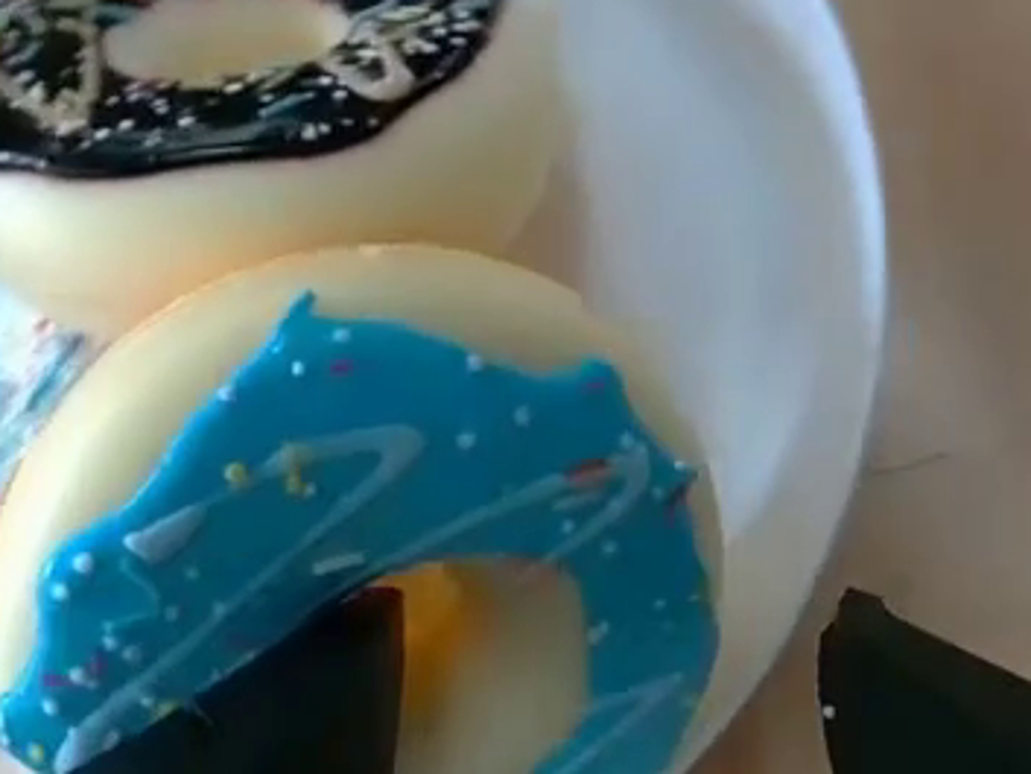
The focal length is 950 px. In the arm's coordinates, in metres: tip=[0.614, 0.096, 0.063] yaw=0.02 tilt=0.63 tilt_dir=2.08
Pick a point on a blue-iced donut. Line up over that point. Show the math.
Blue-iced donut: at (378, 541)
Spot straight below the gripper: (629, 644)
Gap right in the picture: about -0.017 m
Gap up in the picture: about 0.009 m
Picture right, in the arm's axes = (cos(yaw), sin(yaw)) = (cos(0.02), sin(0.02)) = (1.000, 0.020)
Picture up, in the arm's axes = (-sin(yaw), cos(yaw)) = (-0.020, 1.000)
Move = gap right * picture right + gap up * picture up = -0.017 * (1.000, 0.020) + 0.009 * (-0.020, 1.000) = (-0.017, 0.009) m
Target = tip + move = (0.614, 0.096) + (-0.017, 0.009) = (0.597, 0.105) m
Distance to move = sqrt((-0.017)^2 + 0.009^2) = 0.019 m
Lined up before moving (within 0.02 m)? 0.019 < 0.02, so yes
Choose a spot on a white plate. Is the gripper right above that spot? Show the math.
White plate: at (828, 267)
Spot straight below the gripper: (629, 644)
Gap right in the picture: about 0.024 m
Gap up in the picture: about 0.055 m
Picture right, in the arm's axes = (cos(yaw), sin(yaw)) = (cos(0.02), sin(0.02)) = (1.000, 0.020)
Picture up, in the arm's axes = (-sin(yaw), cos(yaw)) = (-0.020, 1.000)
Move = gap right * picture right + gap up * picture up = 0.024 * (1.000, 0.020) + 0.055 * (-0.020, 1.000) = (0.023, 0.055) m
Target = tip + move = (0.614, 0.096) + (0.023, 0.055) = (0.637, 0.151) m
Distance to move = sqrt(0.023^2 + 0.055^2) = 0.060 m
Lined up (within 0.02 m)? 0.060 >= 0.02, so no
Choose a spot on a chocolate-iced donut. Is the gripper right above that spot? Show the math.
Chocolate-iced donut: at (232, 92)
Spot straight below the gripper: (629, 644)
Gap right in the picture: about -0.034 m
Gap up in the picture: about 0.058 m
Picture right, in the arm's axes = (cos(yaw), sin(yaw)) = (cos(0.02), sin(0.02)) = (1.000, 0.020)
Picture up, in the arm's axes = (-sin(yaw), cos(yaw)) = (-0.020, 1.000)
Move = gap right * picture right + gap up * picture up = -0.034 * (1.000, 0.020) + 0.058 * (-0.020, 1.000) = (-0.035, 0.057) m
Target = tip + move = (0.614, 0.096) + (-0.035, 0.057) = (0.579, 0.153) m
Distance to move = sqrt((-0.035)^2 + 0.057^2) = 0.067 m
Lined up (within 0.02 m)? 0.067 >= 0.02, so no
